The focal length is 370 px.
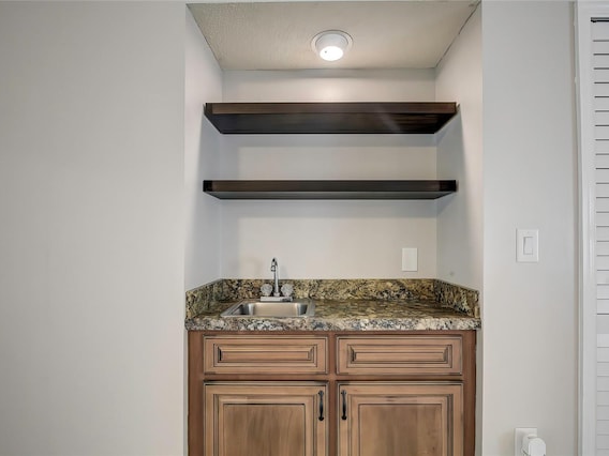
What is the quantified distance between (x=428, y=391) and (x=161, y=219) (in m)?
1.29

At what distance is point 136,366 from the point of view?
148 centimetres

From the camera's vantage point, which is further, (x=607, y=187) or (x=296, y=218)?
(x=296, y=218)

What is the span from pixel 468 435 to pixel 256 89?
1954mm

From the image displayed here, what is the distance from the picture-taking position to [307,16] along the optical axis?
1.59 meters

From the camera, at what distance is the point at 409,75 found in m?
2.05

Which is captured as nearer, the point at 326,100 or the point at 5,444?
the point at 5,444

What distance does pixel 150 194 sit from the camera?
1.49 metres

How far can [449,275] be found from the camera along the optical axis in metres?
1.83

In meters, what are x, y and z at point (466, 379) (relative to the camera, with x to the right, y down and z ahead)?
(0.66, 0.61, 1.48)

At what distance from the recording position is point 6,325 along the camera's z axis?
1.50 m

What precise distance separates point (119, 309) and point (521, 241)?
1.63m

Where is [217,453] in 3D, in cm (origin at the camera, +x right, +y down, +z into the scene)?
(-35, 91, 148)

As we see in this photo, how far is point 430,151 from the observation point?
2.05 metres

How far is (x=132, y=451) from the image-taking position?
1467 mm

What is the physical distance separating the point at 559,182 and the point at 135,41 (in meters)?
1.80

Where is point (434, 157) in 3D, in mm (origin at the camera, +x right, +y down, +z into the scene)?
(731, -394, 2047)

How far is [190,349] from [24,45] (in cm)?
143

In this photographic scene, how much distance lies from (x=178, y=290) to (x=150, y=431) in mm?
577

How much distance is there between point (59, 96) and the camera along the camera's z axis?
151cm
